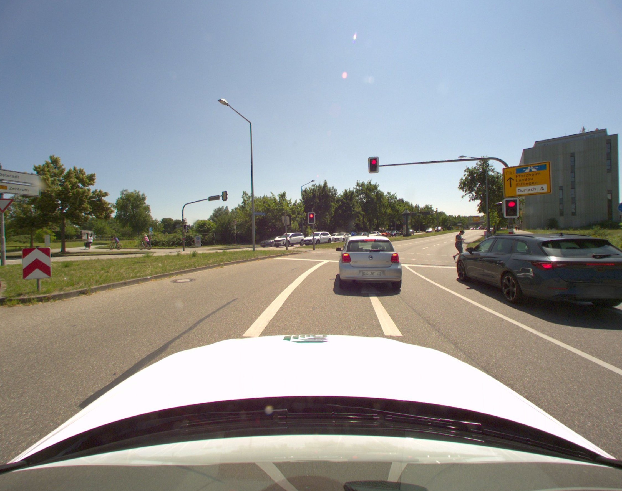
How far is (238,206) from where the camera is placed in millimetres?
43459

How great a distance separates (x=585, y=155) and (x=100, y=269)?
103606mm

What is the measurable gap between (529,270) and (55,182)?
38.3 meters

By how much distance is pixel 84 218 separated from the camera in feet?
90.0

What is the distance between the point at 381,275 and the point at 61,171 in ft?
120

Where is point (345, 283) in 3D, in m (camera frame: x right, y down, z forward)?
(0.92, 1.01, 7.46)

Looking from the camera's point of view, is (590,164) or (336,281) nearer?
(336,281)

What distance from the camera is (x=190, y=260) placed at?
13.5 m

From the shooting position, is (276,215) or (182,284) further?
(276,215)

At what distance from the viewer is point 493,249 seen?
678cm

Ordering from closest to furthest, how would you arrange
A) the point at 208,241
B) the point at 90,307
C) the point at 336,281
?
the point at 90,307 < the point at 336,281 < the point at 208,241

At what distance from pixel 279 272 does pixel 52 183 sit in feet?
102

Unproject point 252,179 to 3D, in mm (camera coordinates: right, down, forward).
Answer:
(-4332, -4746, 19283)

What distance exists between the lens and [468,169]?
3434 cm

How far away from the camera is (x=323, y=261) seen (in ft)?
49.2

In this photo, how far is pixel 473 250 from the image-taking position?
783cm

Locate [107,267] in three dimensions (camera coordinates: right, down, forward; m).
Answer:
(-8.86, 0.93, 11.39)

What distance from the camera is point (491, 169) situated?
34.1m

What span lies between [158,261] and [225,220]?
88.0ft

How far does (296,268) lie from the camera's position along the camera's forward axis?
39.0 feet

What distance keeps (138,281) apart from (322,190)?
4163cm

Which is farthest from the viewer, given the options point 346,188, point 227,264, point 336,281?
point 346,188

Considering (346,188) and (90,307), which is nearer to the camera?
(90,307)
